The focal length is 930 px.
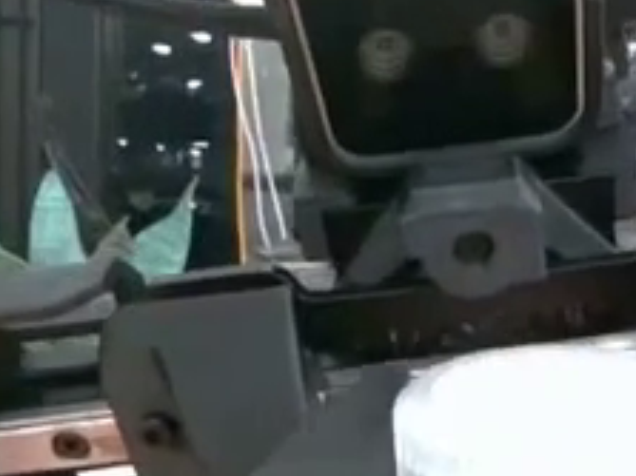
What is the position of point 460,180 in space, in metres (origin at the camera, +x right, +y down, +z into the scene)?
(0.025, -0.010, 0.155)

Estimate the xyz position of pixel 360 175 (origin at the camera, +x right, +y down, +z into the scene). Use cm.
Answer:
(0.8, -1.1, 15.9)

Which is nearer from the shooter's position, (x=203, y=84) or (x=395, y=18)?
(x=395, y=18)

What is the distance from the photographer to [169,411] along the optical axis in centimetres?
14.6

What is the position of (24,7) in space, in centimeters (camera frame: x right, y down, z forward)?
(-21.8, -17.5, 74.4)

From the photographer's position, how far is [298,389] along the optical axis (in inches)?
5.42

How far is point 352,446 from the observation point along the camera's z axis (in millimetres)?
83

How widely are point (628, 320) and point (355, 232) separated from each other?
0.049m

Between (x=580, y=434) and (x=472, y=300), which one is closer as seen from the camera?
(x=580, y=434)

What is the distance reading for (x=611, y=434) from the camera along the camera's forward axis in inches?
3.04

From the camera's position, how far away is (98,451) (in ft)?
0.552

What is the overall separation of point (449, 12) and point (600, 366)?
72 millimetres

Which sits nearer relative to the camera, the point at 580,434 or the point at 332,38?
the point at 580,434

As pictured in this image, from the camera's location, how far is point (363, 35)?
0.146 meters

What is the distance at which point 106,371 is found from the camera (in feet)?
0.483

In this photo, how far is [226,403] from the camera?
0.139 meters

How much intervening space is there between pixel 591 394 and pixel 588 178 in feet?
0.258

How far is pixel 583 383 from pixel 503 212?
0.062 m

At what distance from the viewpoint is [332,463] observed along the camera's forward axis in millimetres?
79

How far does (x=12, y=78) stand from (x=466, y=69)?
64.9 cm

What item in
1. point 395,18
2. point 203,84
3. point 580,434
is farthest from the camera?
point 203,84

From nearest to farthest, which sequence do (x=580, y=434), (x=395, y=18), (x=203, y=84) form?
(x=580, y=434), (x=395, y=18), (x=203, y=84)

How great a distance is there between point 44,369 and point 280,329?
0.053 metres
